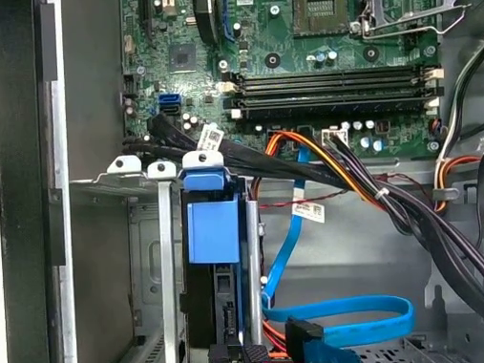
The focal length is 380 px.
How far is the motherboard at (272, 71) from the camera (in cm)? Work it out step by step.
True span ≈ 23.9 cm
Endpoints: (123, 71), (441, 71)
Span in pixels = 441 - 123 = 318 px
Depth = focal length * true span / span in pixels = 380 * 23.9 / 318 = 28.6 cm
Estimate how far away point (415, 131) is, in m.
0.29
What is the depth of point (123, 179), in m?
0.18
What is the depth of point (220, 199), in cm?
16.5
